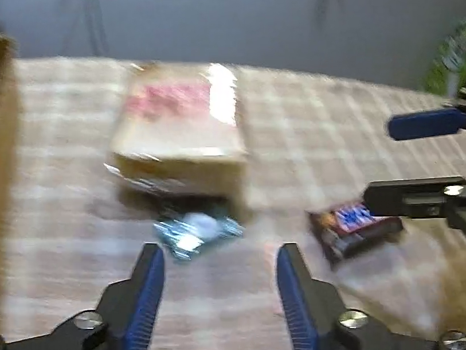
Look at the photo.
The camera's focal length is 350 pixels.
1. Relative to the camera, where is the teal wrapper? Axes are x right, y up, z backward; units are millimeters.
(-12, -41, -206)
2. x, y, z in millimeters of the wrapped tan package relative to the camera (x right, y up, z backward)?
(-23, 19, -214)
